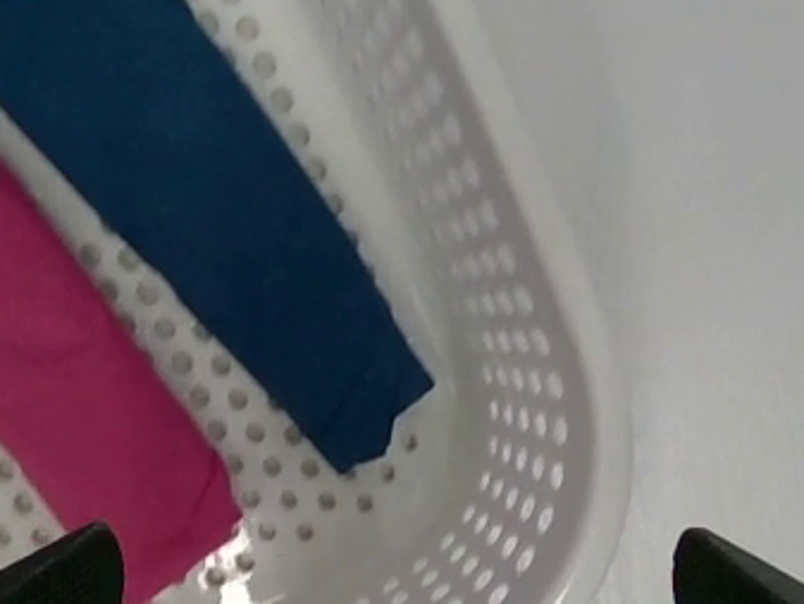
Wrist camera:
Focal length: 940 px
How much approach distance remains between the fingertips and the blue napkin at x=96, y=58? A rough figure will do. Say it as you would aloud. One hundred seventy-five millimetres
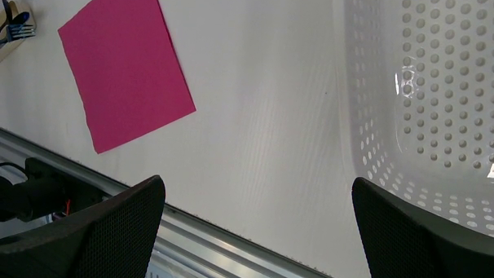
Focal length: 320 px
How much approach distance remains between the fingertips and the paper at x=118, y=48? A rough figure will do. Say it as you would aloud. Two hundred ninety-three millimetres
